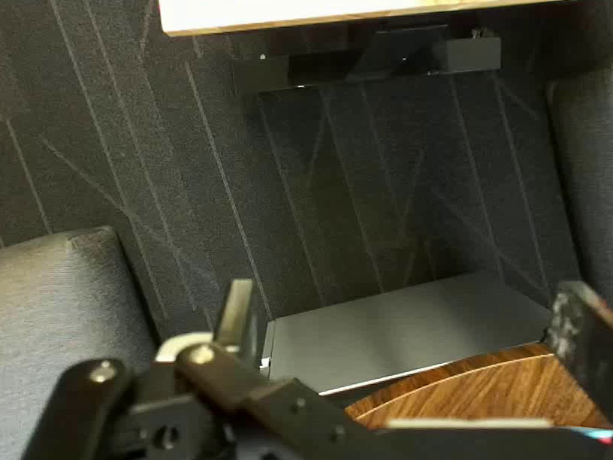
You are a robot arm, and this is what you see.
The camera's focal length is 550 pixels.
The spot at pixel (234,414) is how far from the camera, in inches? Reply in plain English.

The spot at pixel (234,414) has a depth from the camera of 3.7 in.

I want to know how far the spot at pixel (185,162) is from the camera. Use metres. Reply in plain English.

In this image, the depth of the spot at pixel (185,162) is roughly 1.362 m.

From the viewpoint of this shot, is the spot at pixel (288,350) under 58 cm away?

No.

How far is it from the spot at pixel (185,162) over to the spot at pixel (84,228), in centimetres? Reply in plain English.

Measured point to point, the spot at pixel (185,162) and the spot at pixel (84,228) are 30.6 cm apart.

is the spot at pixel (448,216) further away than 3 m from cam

No.

